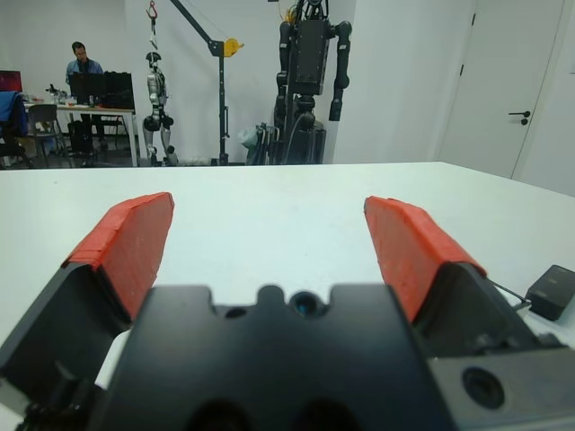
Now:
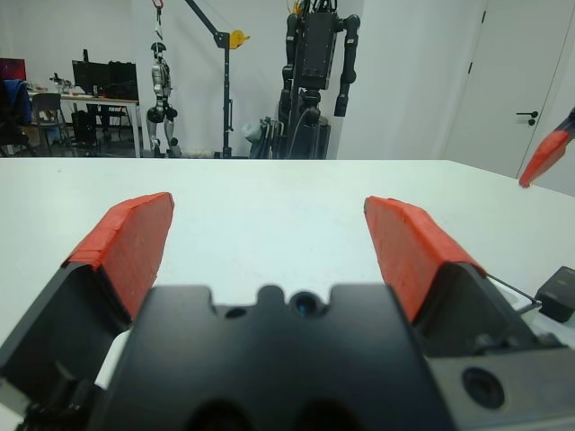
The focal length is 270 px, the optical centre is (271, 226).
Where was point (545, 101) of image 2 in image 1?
[537, 100]
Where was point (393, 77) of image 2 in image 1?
[386, 81]
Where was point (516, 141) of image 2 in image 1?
[509, 141]
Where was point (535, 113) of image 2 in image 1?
[528, 113]
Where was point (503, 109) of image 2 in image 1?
[496, 109]
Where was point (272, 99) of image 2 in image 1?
[267, 105]
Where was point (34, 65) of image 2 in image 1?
[30, 76]
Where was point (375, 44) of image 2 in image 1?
[368, 49]
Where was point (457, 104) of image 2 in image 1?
[450, 106]
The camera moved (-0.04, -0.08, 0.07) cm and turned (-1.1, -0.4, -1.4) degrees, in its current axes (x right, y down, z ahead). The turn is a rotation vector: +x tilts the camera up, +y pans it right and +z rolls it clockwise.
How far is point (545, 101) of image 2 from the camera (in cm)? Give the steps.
In image 1: (537, 100)
Lens distortion: too large to triangulate
Estimated depth ≈ 177.6 cm
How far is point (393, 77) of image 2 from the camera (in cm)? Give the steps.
In image 1: (386, 81)
Lens distortion: small
Corrected for the turn = (386, 81) rotated by (1.1, 0.4, 1.4) degrees = (393, 77)
Disparity in x = 393 - 393 = 0 px, too small to triangulate
Estimated depth ≈ 213.5 cm
